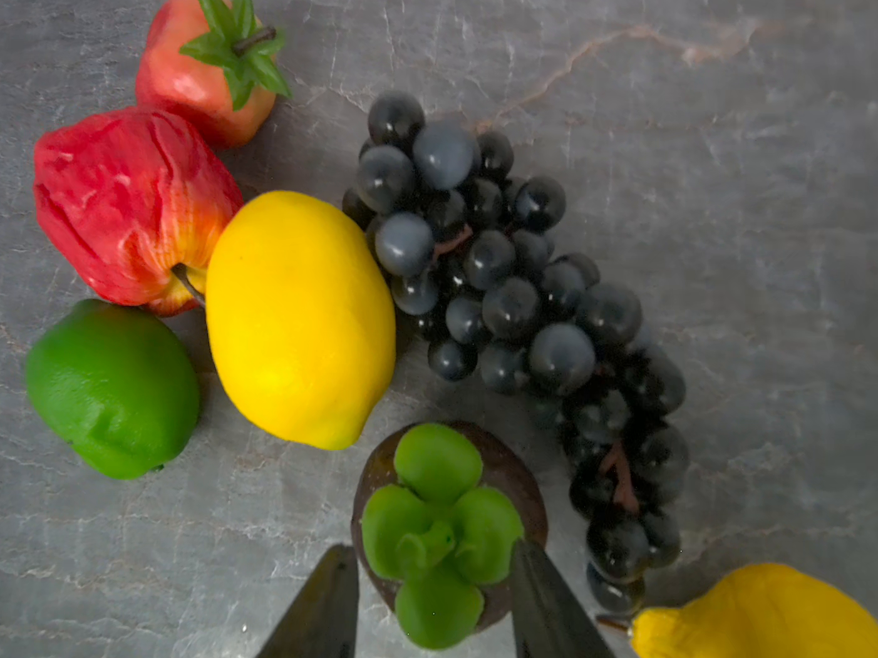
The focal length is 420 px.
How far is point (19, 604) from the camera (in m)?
0.183
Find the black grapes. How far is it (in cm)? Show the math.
Position in the image: (508, 300)
Edge pixels: (376, 100), (679, 547)
Size in pixels = √((679 - 376)² + (547 - 100)²) = 540 px
True size ≈ 16.5 cm
Distance = focal length · true size / size in pixels = 420 · 16.5 / 540 = 12.8 cm
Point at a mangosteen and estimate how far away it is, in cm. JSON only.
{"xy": [437, 463], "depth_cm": 11.2}
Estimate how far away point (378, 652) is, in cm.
15.8
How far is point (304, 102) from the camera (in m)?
0.214
